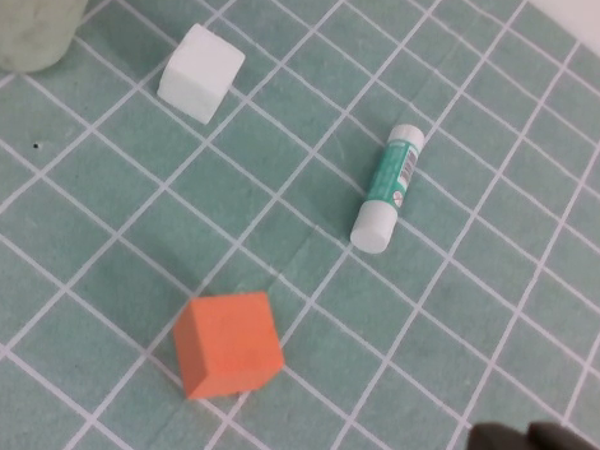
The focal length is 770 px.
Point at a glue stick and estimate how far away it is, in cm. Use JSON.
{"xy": [371, 236], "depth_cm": 41.4}
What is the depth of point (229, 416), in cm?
35.9
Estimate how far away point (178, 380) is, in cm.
35.9
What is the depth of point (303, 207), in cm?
42.7
